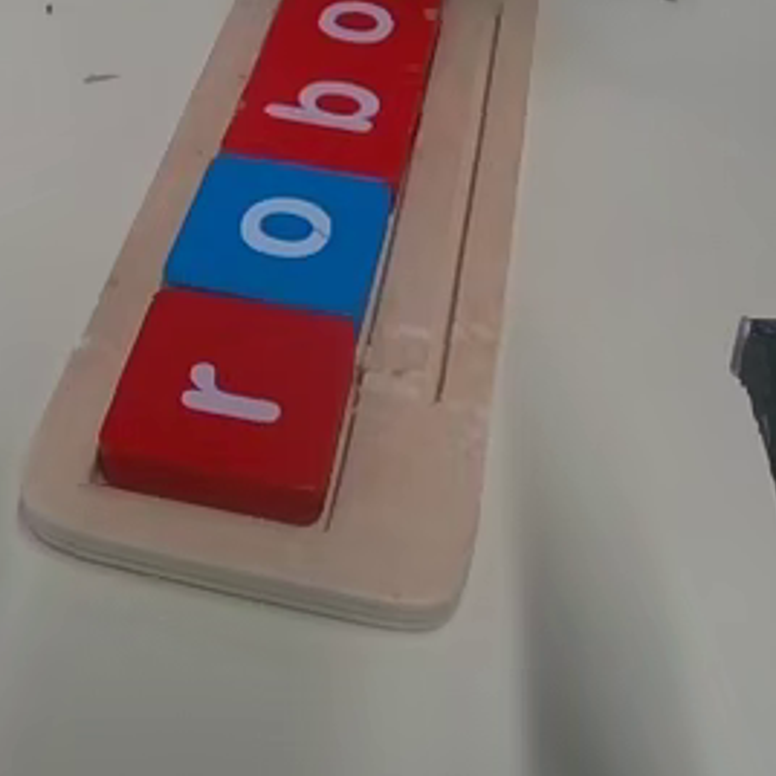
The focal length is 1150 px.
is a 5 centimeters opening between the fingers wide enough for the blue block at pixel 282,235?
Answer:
Yes.
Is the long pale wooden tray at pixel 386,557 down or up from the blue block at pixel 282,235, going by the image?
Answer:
down
